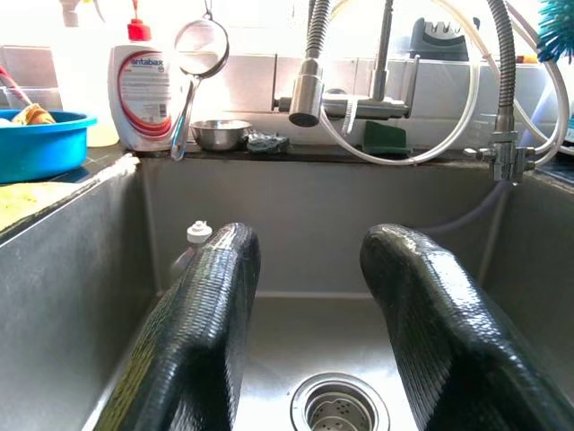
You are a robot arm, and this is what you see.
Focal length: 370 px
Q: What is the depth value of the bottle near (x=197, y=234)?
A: Roughly 41.4 centimetres.
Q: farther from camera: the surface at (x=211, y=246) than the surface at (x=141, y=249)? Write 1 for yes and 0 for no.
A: 0
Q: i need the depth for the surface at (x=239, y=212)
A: Roughly 52.5 centimetres.
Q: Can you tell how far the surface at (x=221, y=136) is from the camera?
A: Roughly 48.0 centimetres.
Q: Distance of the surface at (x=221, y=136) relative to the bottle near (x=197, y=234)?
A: Roughly 14.4 centimetres.
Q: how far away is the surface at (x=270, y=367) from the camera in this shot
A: Roughly 45.4 centimetres.
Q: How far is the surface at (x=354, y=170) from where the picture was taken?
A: Roughly 50.6 centimetres.
